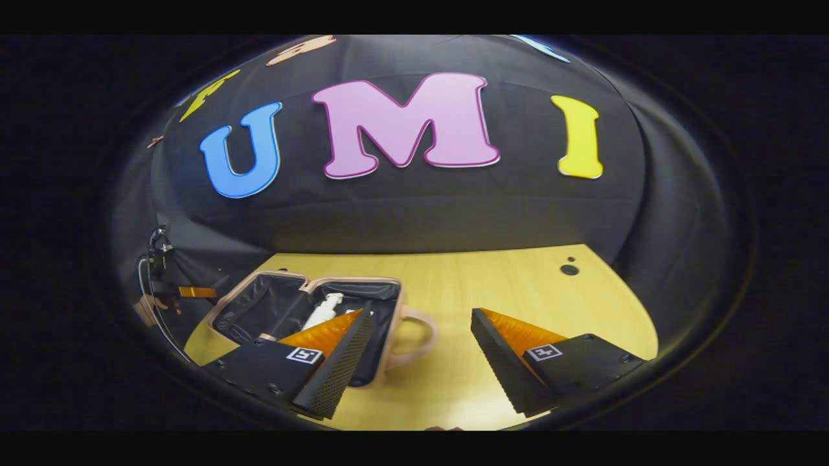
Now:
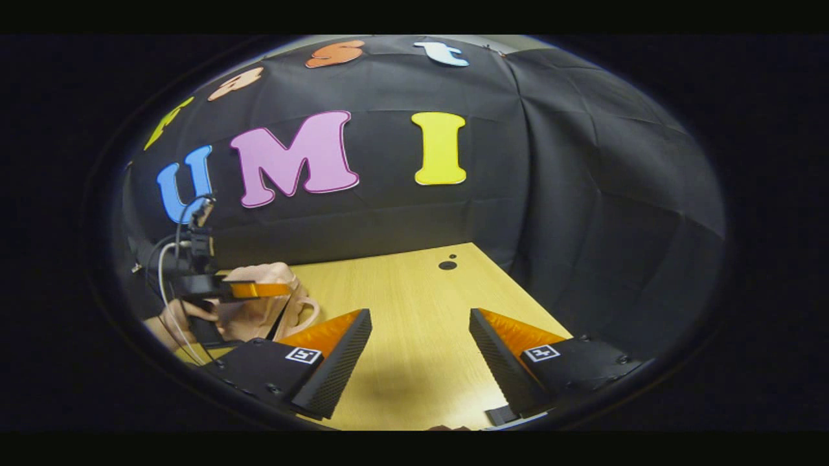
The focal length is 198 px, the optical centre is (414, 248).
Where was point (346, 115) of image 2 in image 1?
[480, 80]
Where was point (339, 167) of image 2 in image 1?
[476, 137]
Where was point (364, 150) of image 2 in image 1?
[504, 124]
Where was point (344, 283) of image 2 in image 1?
[455, 286]
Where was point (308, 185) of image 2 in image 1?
[431, 155]
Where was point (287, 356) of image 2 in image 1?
on the gripper
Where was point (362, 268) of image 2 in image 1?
[474, 269]
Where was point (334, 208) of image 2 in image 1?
[456, 190]
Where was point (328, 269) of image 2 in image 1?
[427, 265]
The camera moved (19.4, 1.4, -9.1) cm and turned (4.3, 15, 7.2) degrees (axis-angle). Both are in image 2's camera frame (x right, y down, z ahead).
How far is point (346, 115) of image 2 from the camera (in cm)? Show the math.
In image 1: (480, 80)
Lens distortion: too large to triangulate
Depth ≈ 36.2 cm
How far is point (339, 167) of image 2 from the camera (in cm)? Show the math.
In image 1: (476, 137)
Lens distortion: too large to triangulate
Depth ≈ 44.7 cm
